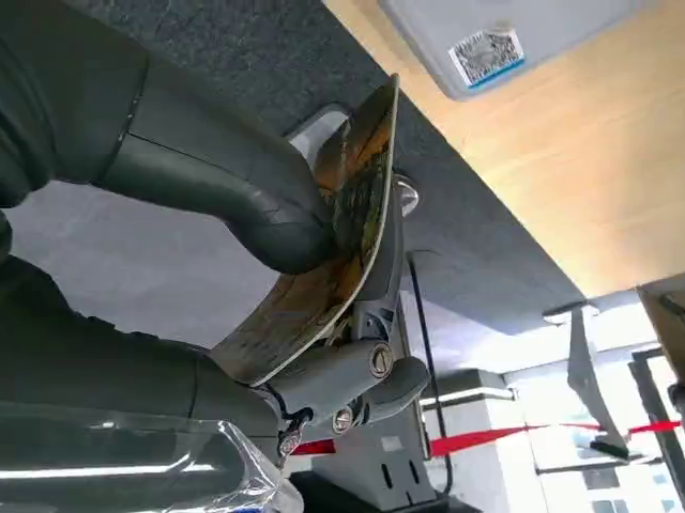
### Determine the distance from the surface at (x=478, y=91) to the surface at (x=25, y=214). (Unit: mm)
1775 millimetres

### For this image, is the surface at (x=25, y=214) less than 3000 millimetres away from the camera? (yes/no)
yes

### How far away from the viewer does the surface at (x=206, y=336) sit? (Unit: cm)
290.6 centimetres

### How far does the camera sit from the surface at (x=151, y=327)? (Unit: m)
2.650 metres

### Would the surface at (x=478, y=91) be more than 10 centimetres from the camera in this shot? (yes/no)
yes

